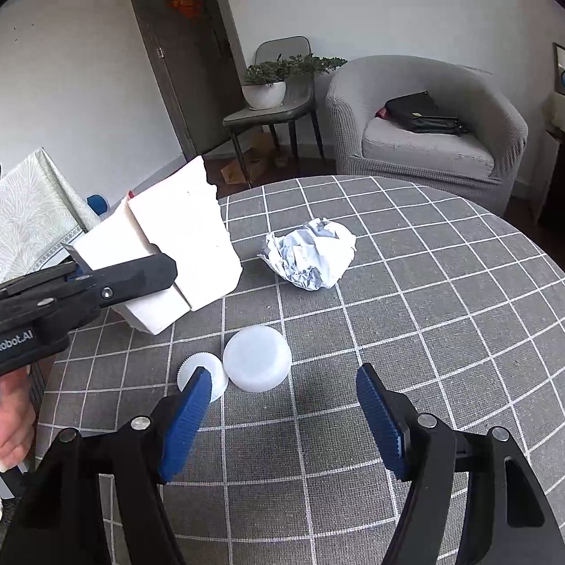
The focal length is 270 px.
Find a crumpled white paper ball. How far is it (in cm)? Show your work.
Position in the image: (310, 253)
Edge pixels: (265, 237), (349, 265)
Span in the image = √((349 − 265)² + (265 − 237)²) = 89 px
True span ≈ 5.7 cm
Distance from the camera = focal length × true span ÷ span in the image = 270 × 5.7 ÷ 89 = 17.3 cm
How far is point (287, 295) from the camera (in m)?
0.187
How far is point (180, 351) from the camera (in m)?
0.173
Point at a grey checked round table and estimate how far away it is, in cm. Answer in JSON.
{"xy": [437, 308], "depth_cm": 15.5}
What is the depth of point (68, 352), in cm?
19.2
